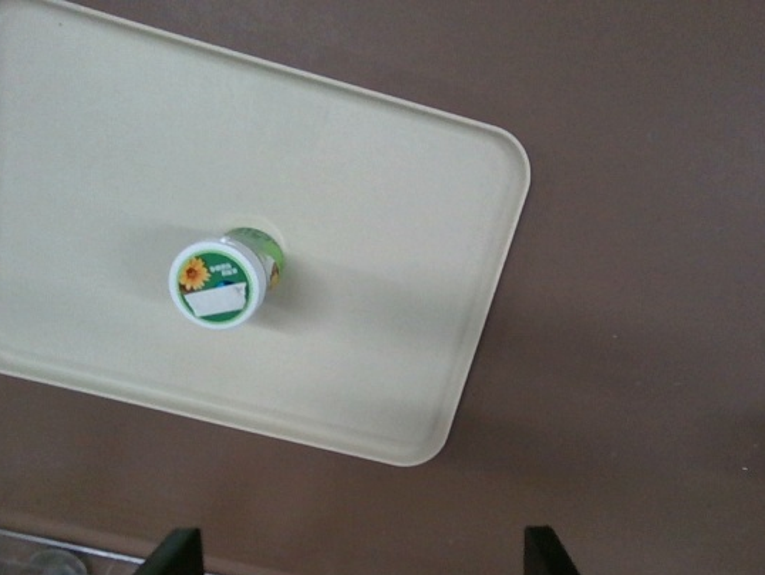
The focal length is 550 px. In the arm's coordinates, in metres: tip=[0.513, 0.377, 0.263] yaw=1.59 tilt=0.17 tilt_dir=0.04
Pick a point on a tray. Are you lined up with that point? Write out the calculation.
Tray: pixel (124, 141)
Spot straight below the gripper: (387, 305)
Error right in the image ≈ -0.180 m
Error up in the image ≈ 0.120 m
Image right, in the arm's axes = (cos(yaw), sin(yaw)) = (cos(1.59), sin(1.59)) = (-0.019, 1.000)
Image up, in the arm's axes = (-sin(yaw), cos(yaw)) = (-1.000, -0.019)
Move = error right × image right + error up × image up = -0.180 × (-0.019, 1.000) + 0.120 × (-1.000, -0.019) = (-0.117, -0.182) m
Goal = tip + move = (0.513, 0.377) + (-0.117, -0.182) = (0.396, 0.195) m
Length of the move = √((-0.117)² + (-0.182)²) = 0.216 m
Lined up (within 0.02 m)? 0.216 ≥ 0.02, so no
